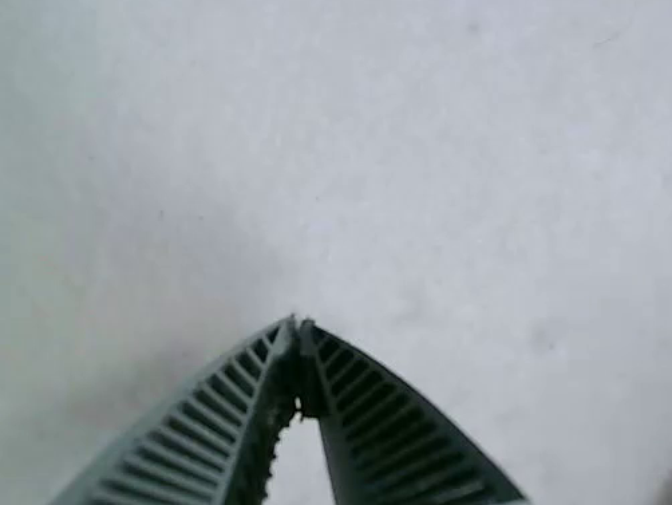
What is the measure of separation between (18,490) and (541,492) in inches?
4.65

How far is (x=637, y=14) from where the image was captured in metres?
0.166

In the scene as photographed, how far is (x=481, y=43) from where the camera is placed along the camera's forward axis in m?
0.160

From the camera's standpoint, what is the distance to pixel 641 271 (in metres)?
0.155

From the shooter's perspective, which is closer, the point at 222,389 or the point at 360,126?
the point at 222,389

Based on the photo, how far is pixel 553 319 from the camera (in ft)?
0.497

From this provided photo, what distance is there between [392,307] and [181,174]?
0.061 meters

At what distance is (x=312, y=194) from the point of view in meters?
0.150

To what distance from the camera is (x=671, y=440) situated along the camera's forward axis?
0.150m

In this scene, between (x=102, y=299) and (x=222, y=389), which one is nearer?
(x=222, y=389)

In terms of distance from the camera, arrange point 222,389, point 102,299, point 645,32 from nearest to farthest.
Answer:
1. point 222,389
2. point 102,299
3. point 645,32

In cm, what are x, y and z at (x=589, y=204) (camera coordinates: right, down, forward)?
(6.5, -1.2, 15.7)

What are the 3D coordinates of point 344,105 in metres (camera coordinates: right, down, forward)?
(0.002, -0.038, 0.154)

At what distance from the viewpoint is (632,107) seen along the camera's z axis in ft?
0.531

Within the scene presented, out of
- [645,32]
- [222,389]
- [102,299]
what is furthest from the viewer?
[645,32]

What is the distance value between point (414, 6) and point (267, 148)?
5.6 cm

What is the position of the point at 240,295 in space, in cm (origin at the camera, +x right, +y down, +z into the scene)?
(-2.3, 1.0, 14.4)

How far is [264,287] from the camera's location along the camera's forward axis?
145mm

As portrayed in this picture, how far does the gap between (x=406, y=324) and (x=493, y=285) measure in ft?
0.079

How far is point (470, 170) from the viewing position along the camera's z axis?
0.155 metres

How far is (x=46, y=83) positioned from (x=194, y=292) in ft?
0.209

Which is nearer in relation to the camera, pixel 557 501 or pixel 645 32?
pixel 557 501

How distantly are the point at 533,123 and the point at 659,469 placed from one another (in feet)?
0.296
